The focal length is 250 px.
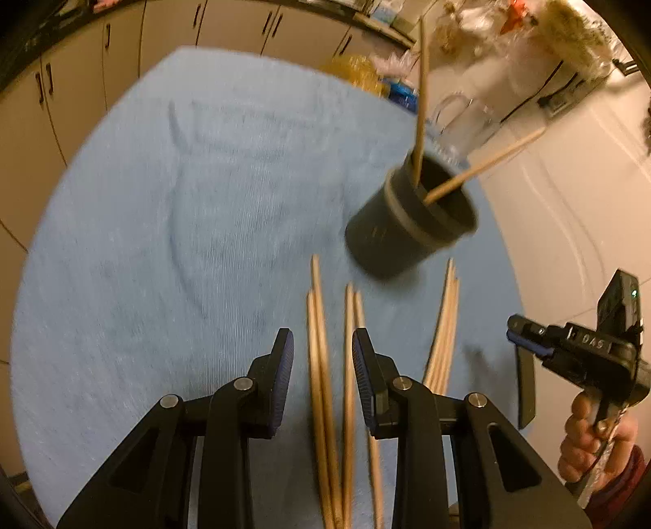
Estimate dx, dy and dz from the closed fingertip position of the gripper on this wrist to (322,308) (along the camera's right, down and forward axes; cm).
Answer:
(-0.1, -0.5, 6.9)

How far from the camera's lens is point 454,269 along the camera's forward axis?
0.30 metres

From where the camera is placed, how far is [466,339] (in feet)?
0.87

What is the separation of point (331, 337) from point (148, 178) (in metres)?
0.21

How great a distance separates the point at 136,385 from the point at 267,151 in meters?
0.25

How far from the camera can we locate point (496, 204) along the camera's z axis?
567mm

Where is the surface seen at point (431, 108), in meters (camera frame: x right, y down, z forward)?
(0.440, -0.663, 0.796)

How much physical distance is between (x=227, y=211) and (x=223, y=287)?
0.222ft

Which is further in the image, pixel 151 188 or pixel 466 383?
pixel 466 383

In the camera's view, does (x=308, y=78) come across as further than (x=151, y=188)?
Yes

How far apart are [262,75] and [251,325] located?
0.39 metres

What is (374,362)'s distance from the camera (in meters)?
0.09

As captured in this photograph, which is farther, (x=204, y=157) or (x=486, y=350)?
(x=486, y=350)

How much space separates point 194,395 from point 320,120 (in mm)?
352

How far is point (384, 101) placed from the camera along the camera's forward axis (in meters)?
0.45

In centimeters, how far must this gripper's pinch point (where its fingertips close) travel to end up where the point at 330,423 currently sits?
8.6

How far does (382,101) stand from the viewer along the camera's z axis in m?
0.44

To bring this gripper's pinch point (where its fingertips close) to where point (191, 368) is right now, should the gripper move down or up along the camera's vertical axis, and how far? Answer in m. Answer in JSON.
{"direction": "down", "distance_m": 0.030}

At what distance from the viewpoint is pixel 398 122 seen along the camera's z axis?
16.60 inches

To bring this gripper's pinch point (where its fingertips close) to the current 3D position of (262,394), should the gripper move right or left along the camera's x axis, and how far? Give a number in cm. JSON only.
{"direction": "left", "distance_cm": 2.0}

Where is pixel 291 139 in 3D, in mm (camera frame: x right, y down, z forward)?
(-38, -156, 266)

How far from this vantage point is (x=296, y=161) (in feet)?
0.83

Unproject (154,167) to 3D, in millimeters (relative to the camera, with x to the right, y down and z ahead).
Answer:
(-159, -98, 181)

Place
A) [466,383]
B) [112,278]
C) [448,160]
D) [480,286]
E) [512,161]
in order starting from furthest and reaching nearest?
[512,161], [448,160], [480,286], [466,383], [112,278]

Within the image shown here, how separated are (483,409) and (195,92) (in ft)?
1.32

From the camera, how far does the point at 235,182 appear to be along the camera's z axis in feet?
0.69

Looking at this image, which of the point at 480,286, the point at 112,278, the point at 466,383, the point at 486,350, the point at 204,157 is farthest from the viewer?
the point at 480,286
